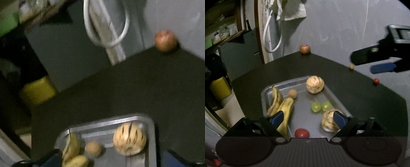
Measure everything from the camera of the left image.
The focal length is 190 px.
Measured from the camera, the spot at column 129, row 145 is 285 mm away.
As for the tray at column 152, row 160 and the spot at column 106, row 46, the farther away is the spot at column 106, row 46.
The z-distance from the camera to the spot at column 6, row 114 is 1592 mm.
The image puts the spot at column 202, row 16 at a depth of 373 mm.
In this photo, of the spot at column 133, row 81 and the spot at column 44, row 55, the one closer to the camera is the spot at column 133, row 81.
